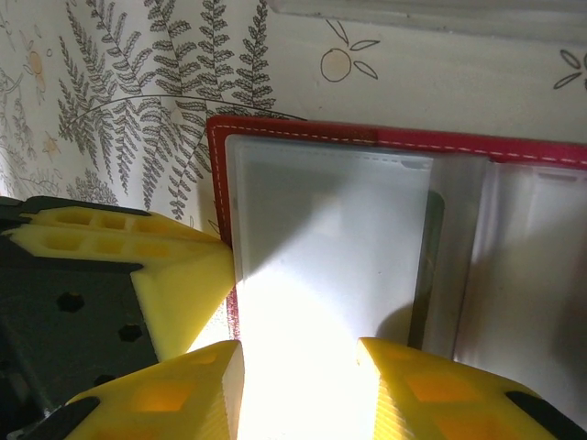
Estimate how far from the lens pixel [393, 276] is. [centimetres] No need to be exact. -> 9 centimetres.
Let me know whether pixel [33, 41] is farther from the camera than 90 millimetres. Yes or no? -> Yes.
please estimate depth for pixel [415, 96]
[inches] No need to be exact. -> 3 inches.
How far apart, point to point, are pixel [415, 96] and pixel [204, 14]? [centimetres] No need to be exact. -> 7 centimetres.
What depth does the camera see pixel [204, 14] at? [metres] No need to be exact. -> 0.11 metres.
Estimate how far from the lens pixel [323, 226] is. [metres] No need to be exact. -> 0.10 metres.
